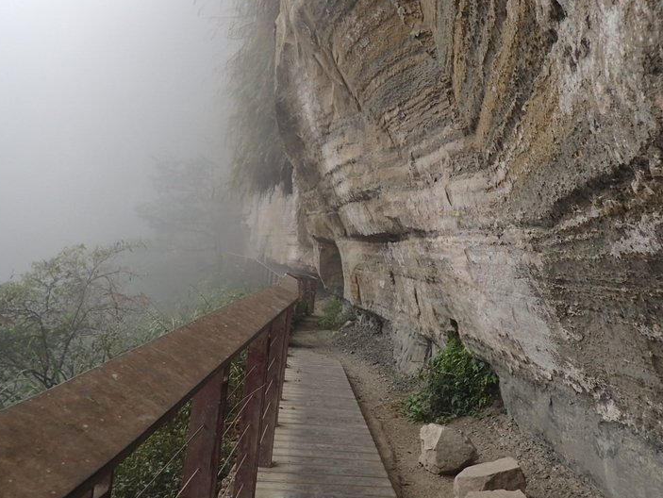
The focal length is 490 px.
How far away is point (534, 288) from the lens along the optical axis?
3.07 meters

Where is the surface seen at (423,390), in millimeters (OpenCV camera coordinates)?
(1032, 1547, 5351)

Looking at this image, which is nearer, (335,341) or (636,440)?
(636,440)

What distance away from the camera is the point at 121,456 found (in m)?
0.88

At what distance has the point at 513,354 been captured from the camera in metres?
3.92

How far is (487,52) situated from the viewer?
2610 millimetres

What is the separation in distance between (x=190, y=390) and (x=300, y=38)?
606 centimetres

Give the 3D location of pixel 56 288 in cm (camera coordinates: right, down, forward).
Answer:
(-607, 85, 1156)

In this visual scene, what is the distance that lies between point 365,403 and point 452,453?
2.20 meters

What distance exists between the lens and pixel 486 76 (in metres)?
2.78

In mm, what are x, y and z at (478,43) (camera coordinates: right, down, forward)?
(839, -1167, 2666)

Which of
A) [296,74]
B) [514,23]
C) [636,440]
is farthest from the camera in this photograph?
[296,74]

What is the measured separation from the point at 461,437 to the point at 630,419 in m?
1.59

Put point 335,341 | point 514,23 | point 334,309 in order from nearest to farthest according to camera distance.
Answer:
1. point 514,23
2. point 335,341
3. point 334,309

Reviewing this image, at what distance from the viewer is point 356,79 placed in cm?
503

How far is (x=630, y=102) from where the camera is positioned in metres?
1.47

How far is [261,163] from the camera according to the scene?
15.0m

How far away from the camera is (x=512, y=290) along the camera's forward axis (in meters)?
3.44

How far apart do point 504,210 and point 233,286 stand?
68.7ft

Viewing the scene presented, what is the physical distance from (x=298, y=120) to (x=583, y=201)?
6833mm

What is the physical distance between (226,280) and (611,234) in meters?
24.9
